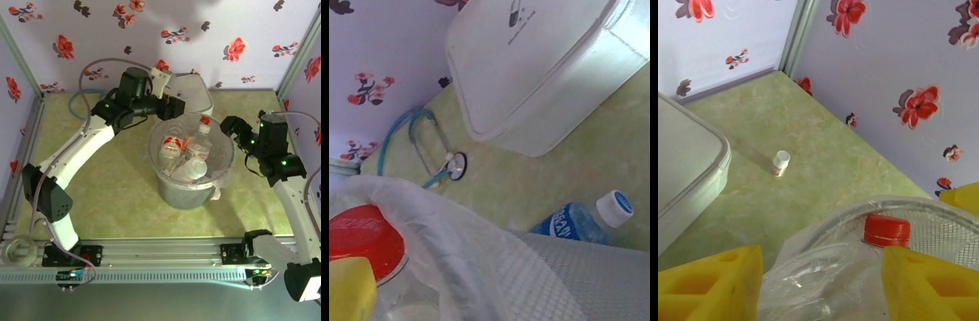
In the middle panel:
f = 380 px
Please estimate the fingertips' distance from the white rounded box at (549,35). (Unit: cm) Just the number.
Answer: 33.5
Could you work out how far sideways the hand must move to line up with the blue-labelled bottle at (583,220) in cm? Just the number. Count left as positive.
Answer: -3.8
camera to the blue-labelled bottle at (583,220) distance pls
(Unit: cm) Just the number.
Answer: 36.3
